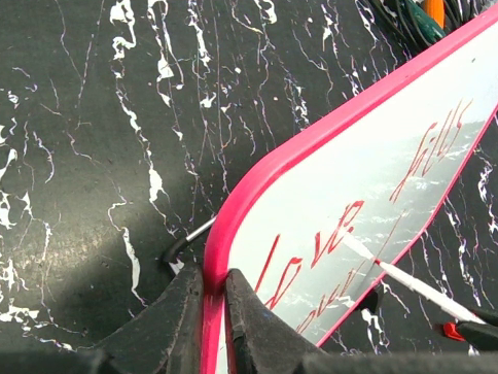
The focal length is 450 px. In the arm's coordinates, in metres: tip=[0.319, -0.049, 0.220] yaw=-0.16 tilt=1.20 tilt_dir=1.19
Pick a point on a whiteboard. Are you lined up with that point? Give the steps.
Whiteboard: pixel (356, 179)
Going straight down, the gripper lands at: (77, 307)
Error right in the image ≈ 0.069 m
Error up in the image ≈ 0.045 m
Image right, in the arm's axes = (cos(yaw), sin(yaw)) = (cos(-0.16), sin(-0.16)) = (0.987, -0.159)
Image up, in the arm's axes = (-sin(yaw), cos(yaw)) = (0.159, 0.987)
Move = error right · image right + error up · image up = 0.069 · (0.987, -0.159) + 0.045 · (0.159, 0.987) = (0.075, 0.033) m
Goal = tip + move = (0.319, -0.049) + (0.075, 0.033) = (0.394, -0.016) m
Distance to move = √(0.075² + 0.033²) = 0.082 m
Lined up (within 0.02 m)? 0.082 ≥ 0.02, so no
